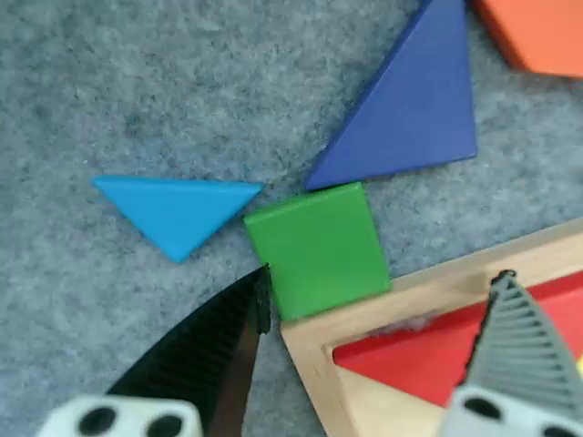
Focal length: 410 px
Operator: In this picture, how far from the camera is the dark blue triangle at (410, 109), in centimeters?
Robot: 11.0
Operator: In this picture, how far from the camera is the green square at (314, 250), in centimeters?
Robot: 12.2
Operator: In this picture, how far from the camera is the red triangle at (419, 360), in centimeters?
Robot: 13.1
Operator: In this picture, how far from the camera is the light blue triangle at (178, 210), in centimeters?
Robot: 11.7
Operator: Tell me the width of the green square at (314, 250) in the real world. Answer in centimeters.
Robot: 3.3
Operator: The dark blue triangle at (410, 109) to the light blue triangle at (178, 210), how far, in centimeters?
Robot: 7.0
